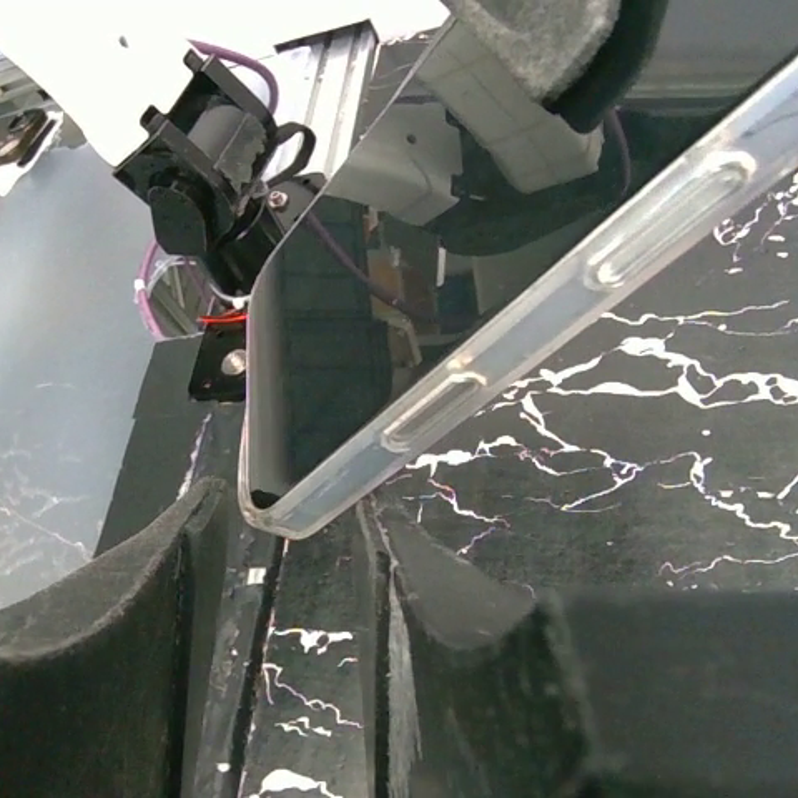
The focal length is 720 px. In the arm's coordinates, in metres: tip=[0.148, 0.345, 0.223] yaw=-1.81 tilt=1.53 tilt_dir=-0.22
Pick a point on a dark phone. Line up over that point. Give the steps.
Dark phone: at (323, 368)
Where the gripper would land: (285, 491)
Offset right in the picture ≈ 0.019 m
Offset up in the picture ≈ 0.008 m
Picture right, in the arm's axes = (cos(yaw), sin(yaw)) = (cos(-1.81), sin(-1.81)) = (-0.237, -0.972)
Picture up, in the arm's axes = (-sin(yaw), cos(yaw)) = (0.972, -0.237)
Move = offset right · picture right + offset up · picture up = 0.019 · (-0.237, -0.972) + 0.008 · (0.972, -0.237) = (0.003, -0.020) m
Target = tip + move = (0.148, 0.345) + (0.003, -0.020) = (0.151, 0.325) m
Distance to move = √(0.003² + (-0.020)²) = 0.02022 m
Lined up before moving (within 0.02 m)? 0.02022 ≥ 0.02, so no
